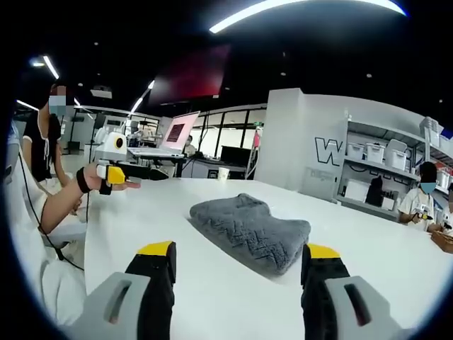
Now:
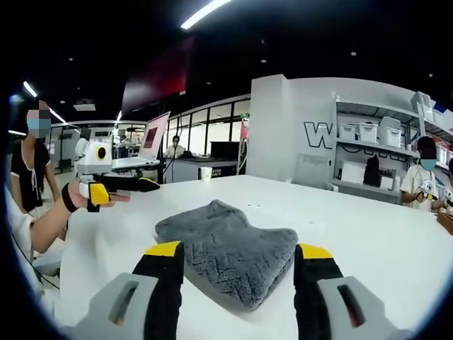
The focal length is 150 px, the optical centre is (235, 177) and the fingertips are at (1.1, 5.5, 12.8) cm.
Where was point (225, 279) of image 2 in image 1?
[263, 245]
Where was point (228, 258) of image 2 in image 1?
[264, 232]
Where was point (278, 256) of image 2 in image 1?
[299, 235]
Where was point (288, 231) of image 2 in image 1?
[304, 222]
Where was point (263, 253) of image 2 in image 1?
[288, 232]
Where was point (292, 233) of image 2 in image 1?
[307, 223]
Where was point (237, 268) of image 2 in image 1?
[272, 239]
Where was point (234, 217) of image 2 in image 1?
[261, 207]
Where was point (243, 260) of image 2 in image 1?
[276, 234]
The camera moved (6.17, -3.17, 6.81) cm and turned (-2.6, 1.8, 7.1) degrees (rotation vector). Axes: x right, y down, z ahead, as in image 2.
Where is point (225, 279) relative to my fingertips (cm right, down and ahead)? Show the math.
Same point in image 1: (263, 245)
Lens distortion: too large to triangulate
Estimated depth ≈ 14.9 cm
Right of the camera ≈ -1.2 cm
Down from the camera ≈ 12.3 cm
Offset = (right, down, depth) - fingertips = (-1.2, 12.3, 14.9) - (1.1, 5.5, 12.8) = (-2.3, 6.8, 2.1) cm
Would the fingertips close on that exact spot? no
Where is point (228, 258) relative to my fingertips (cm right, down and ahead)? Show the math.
Same point in image 1: (264, 232)
Lens distortion: too large to triangulate
Estimated depth ≈ 17.8 cm
Right of the camera ≈ -0.8 cm
Down from the camera ≈ 10.9 cm
Offset = (right, down, depth) - fingertips = (-0.8, 10.9, 17.8) - (1.1, 5.5, 12.8) = (-1.9, 5.4, 5.0) cm
Would the fingertips close on that exact spot? no
